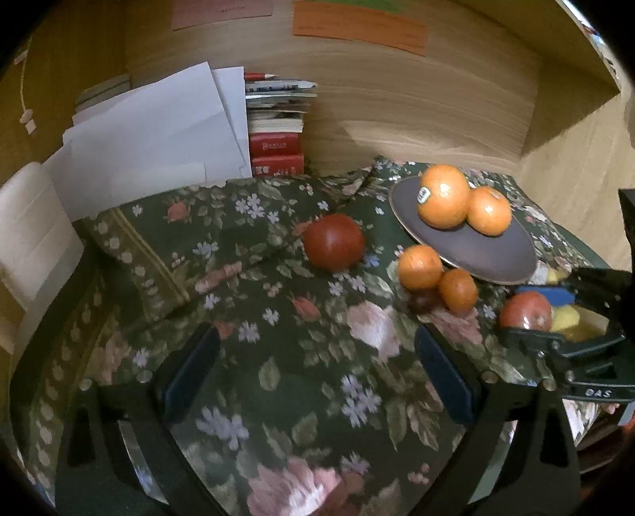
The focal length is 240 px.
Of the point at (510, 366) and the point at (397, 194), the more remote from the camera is the point at (397, 194).
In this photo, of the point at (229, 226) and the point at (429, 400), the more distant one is the point at (229, 226).
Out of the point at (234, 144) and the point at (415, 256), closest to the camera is the point at (415, 256).
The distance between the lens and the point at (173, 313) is 6 inches.
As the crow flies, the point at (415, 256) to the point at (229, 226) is 7 inches.
